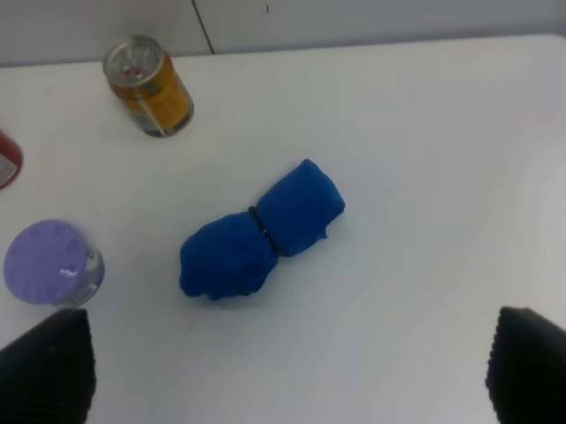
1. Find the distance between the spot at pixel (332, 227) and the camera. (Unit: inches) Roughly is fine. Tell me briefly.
Around 20 inches.
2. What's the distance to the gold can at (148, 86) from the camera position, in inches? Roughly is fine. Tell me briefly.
20 inches or so.
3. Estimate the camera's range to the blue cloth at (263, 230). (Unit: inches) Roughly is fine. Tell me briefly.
About 19 inches from the camera.
